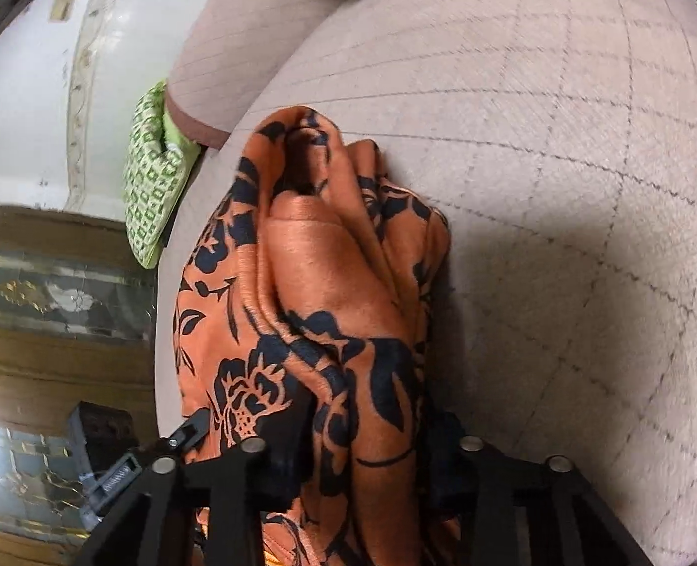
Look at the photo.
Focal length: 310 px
How far does the camera sit from the point at (471, 166)? Use a full sentence. Answer: From the viewpoint of this photo, the point at (471, 166) is 12.6 centimeters away.
Need the camera-distance difference: the point at (405, 42) minus the point at (449, 117). Use a full sentence. Answer: The range offset of the point at (405, 42) beyond the point at (449, 117) is 3.2 centimeters.
Which object has the greater depth, the point at (278, 68) or the point at (369, 59)? Use a full sentence. Answer: Ranking the point at (278, 68) and the point at (369, 59) by depth, the farther comes out as the point at (278, 68).
If I drew a straight line from the point at (140, 380) to the point at (449, 117), how long would it be? Use a full sentence. Answer: As the crow flies, the point at (140, 380) to the point at (449, 117) is 138.3 centimeters.
How far away from the viewer does the point at (132, 406) sit? Use a full sentence. Answer: The estimated depth of the point at (132, 406) from the camera is 97.0 centimeters.
I want to know how far the point at (140, 380) is from the camera. Use a full sentence. Answer: Relative to the camera, the point at (140, 380) sits at a depth of 103.5 centimeters.
